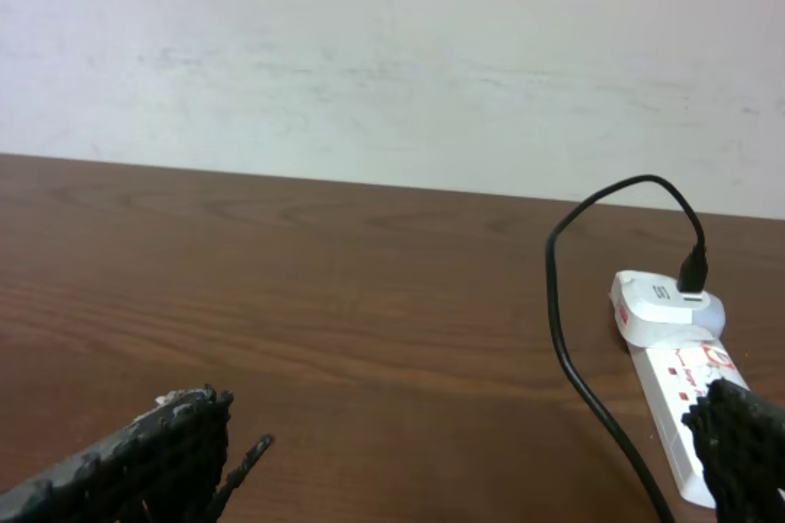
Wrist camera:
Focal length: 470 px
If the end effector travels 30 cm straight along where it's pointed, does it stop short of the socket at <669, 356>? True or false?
false
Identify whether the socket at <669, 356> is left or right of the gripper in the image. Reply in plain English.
Relative to my fingers, the socket at <669, 356> is on my right.
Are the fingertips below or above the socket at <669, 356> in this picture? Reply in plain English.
In the picture, the fingertips are below the socket at <669, 356>.
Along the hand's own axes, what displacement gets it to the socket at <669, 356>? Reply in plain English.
Using the gripper's own axes, the move from the fingertips to the socket at <669, 356> is 14.8 cm to the right, 12.4 cm down and 19.6 cm forward.
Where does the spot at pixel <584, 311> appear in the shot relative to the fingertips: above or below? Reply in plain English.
The spot at pixel <584, 311> appears above the fingertips in the shot.
